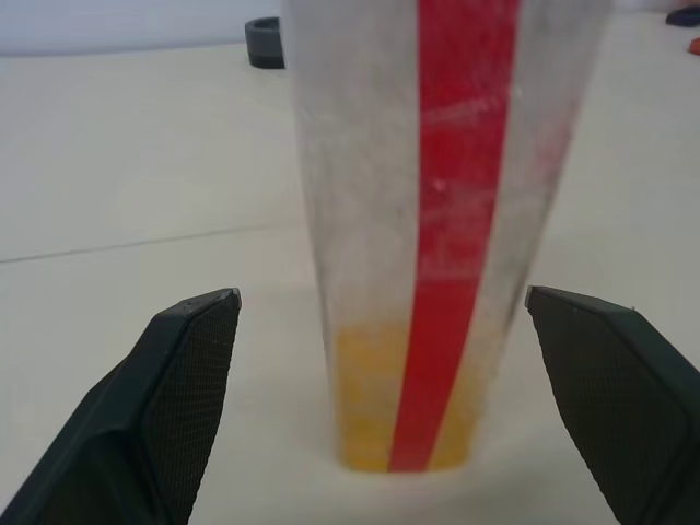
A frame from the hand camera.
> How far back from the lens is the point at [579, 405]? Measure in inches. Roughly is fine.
3 inches
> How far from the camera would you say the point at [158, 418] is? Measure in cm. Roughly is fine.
6 centimetres
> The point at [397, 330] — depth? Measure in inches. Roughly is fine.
4 inches
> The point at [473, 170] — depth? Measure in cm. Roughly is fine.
7 centimetres
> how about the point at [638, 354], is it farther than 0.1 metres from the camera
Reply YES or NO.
NO
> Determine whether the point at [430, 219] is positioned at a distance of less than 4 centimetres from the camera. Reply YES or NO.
NO
